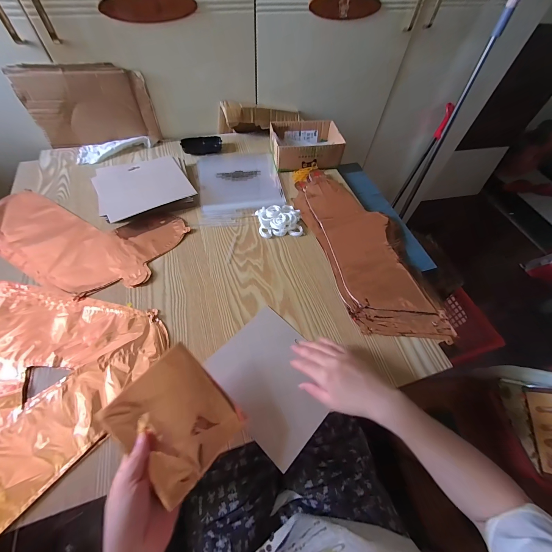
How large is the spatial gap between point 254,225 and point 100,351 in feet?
1.246

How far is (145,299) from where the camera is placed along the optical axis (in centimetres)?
48.2

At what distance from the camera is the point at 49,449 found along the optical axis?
35.0 centimetres

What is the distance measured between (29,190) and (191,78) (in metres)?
0.497

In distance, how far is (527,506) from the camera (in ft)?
0.942

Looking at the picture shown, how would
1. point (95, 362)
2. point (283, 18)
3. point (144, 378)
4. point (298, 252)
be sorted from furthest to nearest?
point (283, 18)
point (298, 252)
point (95, 362)
point (144, 378)

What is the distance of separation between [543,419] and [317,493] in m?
0.611

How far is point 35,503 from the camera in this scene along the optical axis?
0.321 m

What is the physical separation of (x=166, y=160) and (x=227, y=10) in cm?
37.3

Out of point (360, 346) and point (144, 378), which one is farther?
point (360, 346)

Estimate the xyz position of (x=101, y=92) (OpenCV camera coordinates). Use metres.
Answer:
(-0.433, -0.457, 0.641)

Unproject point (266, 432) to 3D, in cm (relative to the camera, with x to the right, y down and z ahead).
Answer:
(-1.4, 22.7, 37.3)

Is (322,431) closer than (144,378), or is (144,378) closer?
(144,378)

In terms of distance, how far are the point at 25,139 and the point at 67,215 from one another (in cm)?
59.6

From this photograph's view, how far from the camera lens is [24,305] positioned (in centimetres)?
45.9

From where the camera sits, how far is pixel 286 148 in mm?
663

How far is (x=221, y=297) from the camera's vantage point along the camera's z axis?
19.40 inches

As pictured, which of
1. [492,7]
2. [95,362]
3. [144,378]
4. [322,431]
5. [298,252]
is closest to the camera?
[144,378]

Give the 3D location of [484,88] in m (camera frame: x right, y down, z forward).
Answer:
(0.842, -0.756, 1.037)

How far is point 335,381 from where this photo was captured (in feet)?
1.113

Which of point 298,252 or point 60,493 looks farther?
point 298,252

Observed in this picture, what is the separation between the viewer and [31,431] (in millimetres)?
362

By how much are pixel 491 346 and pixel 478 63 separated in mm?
909
